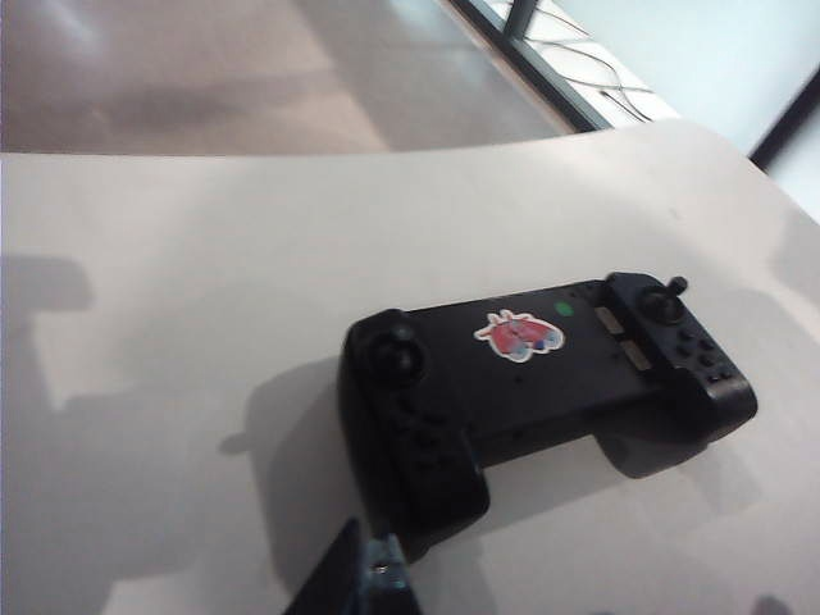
> Does the red cartoon sticker measure less than 0.07 meters from side to side?
yes
